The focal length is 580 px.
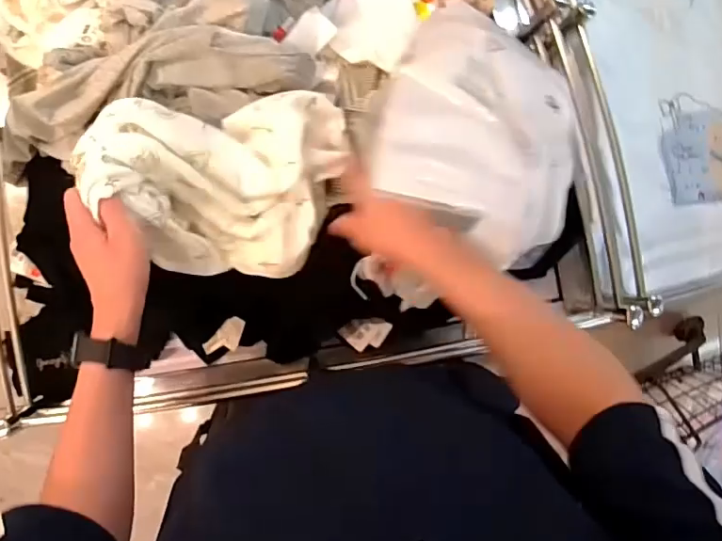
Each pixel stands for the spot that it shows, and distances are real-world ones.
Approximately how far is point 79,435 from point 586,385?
1.270ft

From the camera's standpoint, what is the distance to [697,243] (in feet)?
2.577

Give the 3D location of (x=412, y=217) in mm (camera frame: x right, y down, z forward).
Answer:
(48, -49, 540)

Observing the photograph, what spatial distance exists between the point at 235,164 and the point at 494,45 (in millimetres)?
293

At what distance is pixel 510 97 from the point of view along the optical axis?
0.533 m

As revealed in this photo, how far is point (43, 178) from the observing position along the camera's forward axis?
2.156 feet

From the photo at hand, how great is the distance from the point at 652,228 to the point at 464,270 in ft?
1.477

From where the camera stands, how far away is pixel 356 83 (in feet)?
2.174

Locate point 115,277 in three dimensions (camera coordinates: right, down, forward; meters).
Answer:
(-0.203, 0.006, 0.450)

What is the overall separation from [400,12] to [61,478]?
0.630 meters

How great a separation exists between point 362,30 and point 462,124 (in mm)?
283

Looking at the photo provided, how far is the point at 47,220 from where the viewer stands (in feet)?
2.109

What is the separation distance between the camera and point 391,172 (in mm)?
429

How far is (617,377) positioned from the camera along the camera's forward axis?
1.288ft

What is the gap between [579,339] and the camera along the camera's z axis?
413 mm

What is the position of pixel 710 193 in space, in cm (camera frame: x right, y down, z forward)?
(55.5, -11.5, 78.2)

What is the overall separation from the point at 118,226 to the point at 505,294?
1.067 ft

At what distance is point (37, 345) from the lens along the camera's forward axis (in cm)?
64.2
